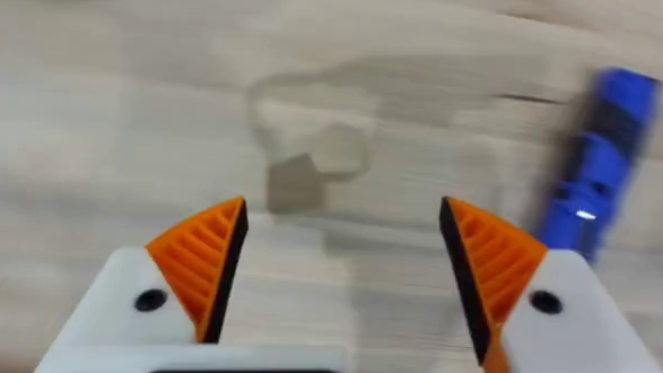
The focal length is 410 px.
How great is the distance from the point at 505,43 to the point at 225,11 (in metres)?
0.217

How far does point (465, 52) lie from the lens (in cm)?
32.3

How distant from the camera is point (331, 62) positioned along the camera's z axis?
0.322 meters

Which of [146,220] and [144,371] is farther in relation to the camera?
[146,220]

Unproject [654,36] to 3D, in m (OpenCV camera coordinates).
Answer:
(0.258, -0.120, 0.325)

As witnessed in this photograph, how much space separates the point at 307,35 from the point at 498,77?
0.155m

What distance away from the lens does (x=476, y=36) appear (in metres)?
0.321

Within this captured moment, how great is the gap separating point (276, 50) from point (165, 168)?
0.130m

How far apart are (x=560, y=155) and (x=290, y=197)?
0.230 m

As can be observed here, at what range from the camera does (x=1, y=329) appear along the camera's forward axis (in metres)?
0.359

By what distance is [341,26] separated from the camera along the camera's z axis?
1.036 feet

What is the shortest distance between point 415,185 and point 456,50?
0.370ft

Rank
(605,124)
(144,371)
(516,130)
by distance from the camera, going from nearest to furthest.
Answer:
1. (144,371)
2. (605,124)
3. (516,130)

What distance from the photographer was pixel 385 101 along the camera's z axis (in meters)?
0.330

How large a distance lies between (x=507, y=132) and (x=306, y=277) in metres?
0.210

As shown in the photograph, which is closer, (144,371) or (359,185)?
(144,371)

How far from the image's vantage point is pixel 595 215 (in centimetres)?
32.0

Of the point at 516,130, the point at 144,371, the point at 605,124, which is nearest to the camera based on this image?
the point at 144,371

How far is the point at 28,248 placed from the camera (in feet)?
1.132

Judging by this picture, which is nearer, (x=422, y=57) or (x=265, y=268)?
(x=422, y=57)

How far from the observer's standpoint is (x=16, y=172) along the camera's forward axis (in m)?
0.331

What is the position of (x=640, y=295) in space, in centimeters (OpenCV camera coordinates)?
(29.0, 10.2, 38.2)

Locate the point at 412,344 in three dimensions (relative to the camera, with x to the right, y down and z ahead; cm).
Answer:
(7.5, 14.6, 38.1)
